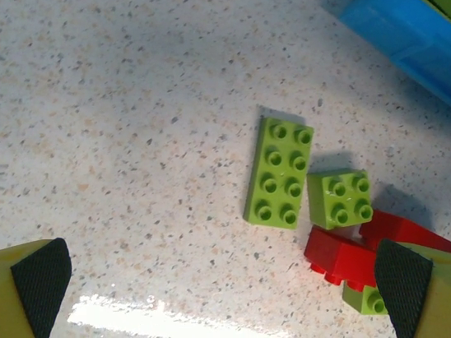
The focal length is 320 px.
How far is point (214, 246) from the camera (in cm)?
19.0
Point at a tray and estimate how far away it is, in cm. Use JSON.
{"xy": [403, 25], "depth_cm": 16.5}
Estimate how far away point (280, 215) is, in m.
0.19
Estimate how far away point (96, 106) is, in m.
0.17
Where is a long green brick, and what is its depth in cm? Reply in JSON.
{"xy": [280, 173], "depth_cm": 19.0}
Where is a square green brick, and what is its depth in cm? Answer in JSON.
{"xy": [339, 199], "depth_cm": 19.0}
